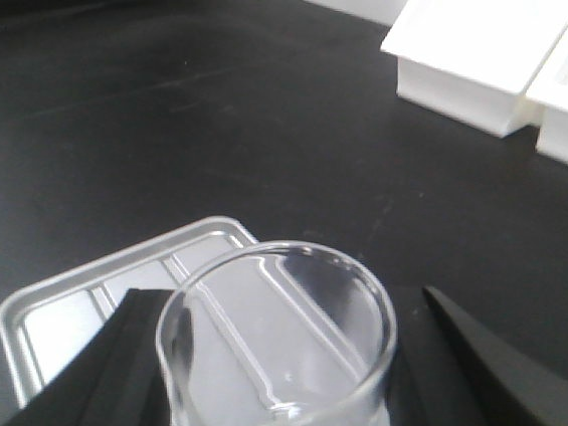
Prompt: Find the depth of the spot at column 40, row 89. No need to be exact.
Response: About 21 inches from the camera.

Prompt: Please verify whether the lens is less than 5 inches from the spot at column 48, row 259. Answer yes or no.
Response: no

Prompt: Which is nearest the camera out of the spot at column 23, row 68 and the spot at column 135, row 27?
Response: Should be the spot at column 23, row 68.

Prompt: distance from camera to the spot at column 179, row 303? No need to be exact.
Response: Its depth is about 4 inches.

